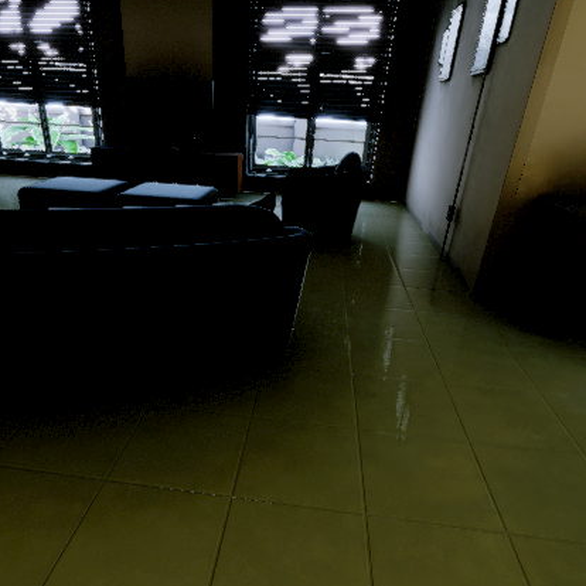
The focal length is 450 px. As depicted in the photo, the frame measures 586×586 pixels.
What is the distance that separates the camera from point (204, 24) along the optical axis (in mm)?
6754

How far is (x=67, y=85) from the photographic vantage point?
7220mm

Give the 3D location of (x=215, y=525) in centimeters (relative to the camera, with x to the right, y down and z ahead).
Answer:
(-27, 82, 149)

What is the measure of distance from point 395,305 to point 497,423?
4.74 ft

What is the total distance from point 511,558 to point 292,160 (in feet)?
28.8

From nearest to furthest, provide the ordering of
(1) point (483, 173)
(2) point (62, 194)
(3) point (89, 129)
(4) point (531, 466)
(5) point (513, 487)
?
(5) point (513, 487) < (4) point (531, 466) < (1) point (483, 173) < (2) point (62, 194) < (3) point (89, 129)

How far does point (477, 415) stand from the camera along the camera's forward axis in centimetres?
226

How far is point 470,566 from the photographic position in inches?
56.8

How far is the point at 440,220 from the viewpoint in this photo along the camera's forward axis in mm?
5091

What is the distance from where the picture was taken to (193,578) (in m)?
1.30

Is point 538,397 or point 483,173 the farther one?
point 483,173

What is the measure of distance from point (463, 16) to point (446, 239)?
2417 millimetres

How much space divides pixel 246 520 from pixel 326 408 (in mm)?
789

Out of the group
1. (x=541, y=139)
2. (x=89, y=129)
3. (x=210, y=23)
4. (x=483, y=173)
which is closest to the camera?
(x=541, y=139)

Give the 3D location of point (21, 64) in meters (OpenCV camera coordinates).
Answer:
(-4.16, -3.44, 7.11)

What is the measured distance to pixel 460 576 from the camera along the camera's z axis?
1.40m

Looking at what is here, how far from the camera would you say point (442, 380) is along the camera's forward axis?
8.36 ft

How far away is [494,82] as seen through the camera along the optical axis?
4.03m

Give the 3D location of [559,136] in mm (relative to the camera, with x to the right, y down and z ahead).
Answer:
(1804, -1031, 3390)

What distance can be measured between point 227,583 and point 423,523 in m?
0.74

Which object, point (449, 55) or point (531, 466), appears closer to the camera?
point (531, 466)

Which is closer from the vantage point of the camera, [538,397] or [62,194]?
[538,397]

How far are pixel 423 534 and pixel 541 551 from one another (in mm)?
395
